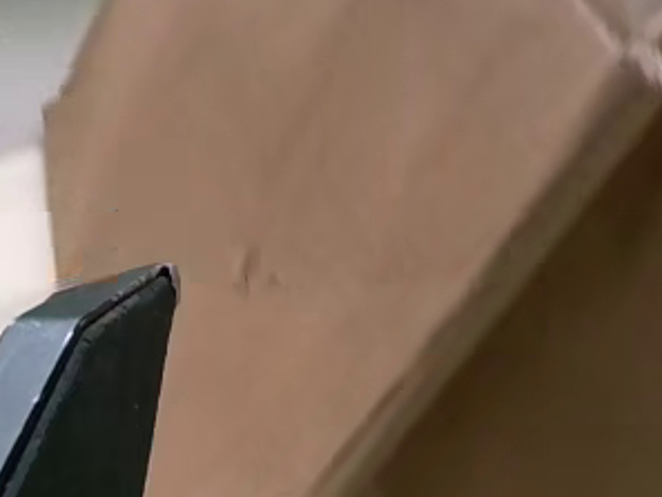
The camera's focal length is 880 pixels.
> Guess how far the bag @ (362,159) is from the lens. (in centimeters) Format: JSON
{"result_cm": 14.5}
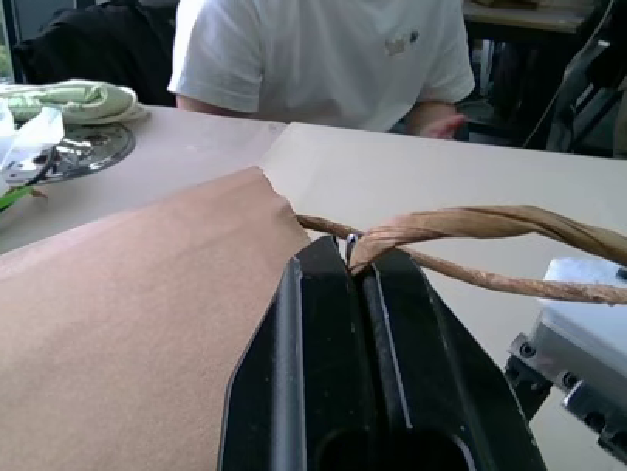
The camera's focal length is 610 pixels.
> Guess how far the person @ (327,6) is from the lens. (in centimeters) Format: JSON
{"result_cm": 84.8}
